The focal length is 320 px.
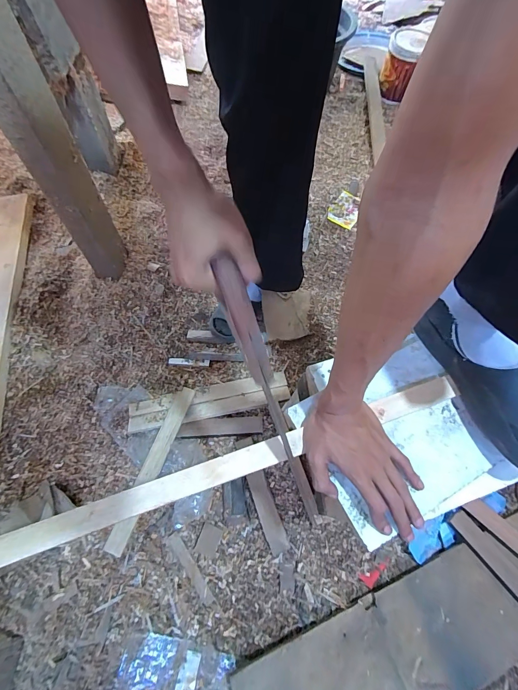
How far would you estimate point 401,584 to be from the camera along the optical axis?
1.968 ft

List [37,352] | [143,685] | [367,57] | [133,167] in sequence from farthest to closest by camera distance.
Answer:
[367,57] > [133,167] > [37,352] > [143,685]

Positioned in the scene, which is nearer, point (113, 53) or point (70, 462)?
point (113, 53)

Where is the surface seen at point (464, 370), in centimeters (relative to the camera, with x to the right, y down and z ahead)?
(26.0, 3.3, 40.1)

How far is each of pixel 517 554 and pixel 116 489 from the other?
82.9cm

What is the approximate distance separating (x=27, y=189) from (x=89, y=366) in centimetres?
75.1

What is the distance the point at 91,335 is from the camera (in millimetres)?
829

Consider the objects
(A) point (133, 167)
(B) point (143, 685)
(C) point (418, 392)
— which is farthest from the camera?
(A) point (133, 167)

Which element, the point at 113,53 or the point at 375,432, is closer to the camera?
the point at 113,53

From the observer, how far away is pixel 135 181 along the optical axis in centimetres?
111.4

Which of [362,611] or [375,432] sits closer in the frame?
[375,432]

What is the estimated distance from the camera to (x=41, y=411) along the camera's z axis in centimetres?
74.6

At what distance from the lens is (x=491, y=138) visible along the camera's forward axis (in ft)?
0.451

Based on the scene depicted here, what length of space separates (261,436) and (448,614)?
46.5 cm

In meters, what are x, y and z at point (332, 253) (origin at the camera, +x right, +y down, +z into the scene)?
(0.233, -0.289, 1.000)

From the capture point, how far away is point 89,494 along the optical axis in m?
0.655

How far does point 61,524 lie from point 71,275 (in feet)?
2.404

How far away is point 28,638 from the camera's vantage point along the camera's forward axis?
1.769ft

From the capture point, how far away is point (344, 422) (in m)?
0.359

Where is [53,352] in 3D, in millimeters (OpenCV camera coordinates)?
(-521, 19, 800)

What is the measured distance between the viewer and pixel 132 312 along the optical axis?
33.20 inches

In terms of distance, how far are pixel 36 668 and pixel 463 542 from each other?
803 mm

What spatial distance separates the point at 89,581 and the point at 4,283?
2.461 ft
